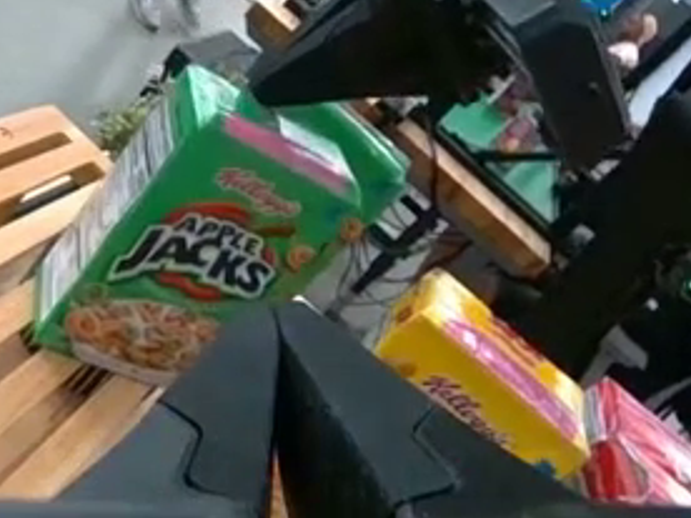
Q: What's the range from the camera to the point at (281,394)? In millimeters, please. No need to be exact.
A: 86
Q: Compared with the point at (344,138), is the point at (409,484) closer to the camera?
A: Yes
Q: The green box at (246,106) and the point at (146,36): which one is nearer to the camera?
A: green box at (246,106)
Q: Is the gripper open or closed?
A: The gripper is closed, with its fingertips together.
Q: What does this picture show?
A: A dark gripper points toward a green Apple Jacks cereal box on wooden slats, with yellow and red boxes to the right and dark equipment behind.
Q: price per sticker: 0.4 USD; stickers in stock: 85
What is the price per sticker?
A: The price per sticker is 0.4 USD.
